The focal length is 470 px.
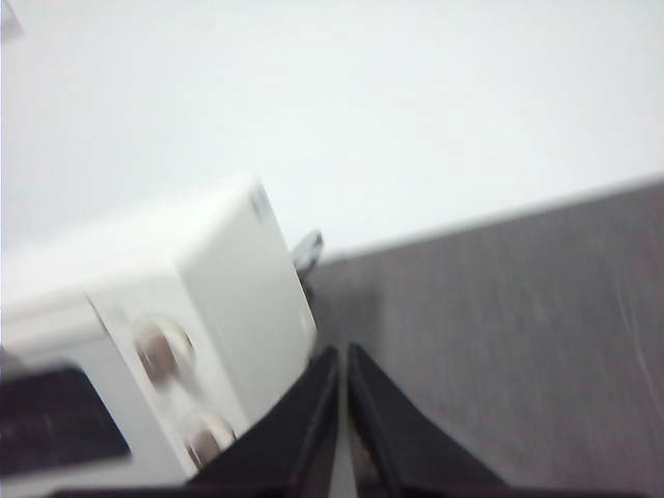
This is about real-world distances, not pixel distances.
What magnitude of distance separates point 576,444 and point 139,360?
0.30 meters

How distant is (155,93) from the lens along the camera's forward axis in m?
0.70

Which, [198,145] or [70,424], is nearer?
[70,424]

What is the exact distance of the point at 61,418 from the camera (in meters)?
0.34

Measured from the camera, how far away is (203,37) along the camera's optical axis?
2.187ft

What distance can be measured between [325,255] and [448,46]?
14.31 inches

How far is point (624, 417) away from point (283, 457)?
1.161 feet

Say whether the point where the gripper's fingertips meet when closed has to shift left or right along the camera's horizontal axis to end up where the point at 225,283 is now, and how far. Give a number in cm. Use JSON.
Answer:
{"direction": "left", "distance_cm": 8.2}

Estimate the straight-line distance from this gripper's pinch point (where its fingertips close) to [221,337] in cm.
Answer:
20.2

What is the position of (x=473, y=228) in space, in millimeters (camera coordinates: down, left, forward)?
(-30, -210, 735)

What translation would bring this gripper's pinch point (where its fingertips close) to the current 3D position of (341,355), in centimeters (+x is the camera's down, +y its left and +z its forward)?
(9.2, -0.1, 40.3)

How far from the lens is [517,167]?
696 mm

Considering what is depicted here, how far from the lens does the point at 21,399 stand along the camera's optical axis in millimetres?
334

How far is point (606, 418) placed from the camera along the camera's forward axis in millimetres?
344

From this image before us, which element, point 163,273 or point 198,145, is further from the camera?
point 198,145

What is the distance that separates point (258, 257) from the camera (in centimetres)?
40.4

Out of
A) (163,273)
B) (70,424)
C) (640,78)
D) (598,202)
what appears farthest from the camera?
(598,202)

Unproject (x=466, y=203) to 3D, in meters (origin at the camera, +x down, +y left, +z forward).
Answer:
(-0.068, -0.195, 0.723)

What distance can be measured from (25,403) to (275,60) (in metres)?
0.52

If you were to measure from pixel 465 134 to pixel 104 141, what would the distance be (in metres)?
0.56

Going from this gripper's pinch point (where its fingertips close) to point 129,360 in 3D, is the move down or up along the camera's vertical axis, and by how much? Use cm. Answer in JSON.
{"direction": "down", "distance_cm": 4.3}

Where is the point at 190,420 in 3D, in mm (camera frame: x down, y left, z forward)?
(118, 102, 320)

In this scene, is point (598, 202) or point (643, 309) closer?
point (643, 309)

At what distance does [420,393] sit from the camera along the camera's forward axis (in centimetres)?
42.9

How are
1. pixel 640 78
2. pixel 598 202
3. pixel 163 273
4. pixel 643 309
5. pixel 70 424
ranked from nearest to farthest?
1. pixel 163 273
2. pixel 70 424
3. pixel 643 309
4. pixel 640 78
5. pixel 598 202

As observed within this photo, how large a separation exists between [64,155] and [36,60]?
0.469 ft

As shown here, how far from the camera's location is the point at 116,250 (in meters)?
0.35
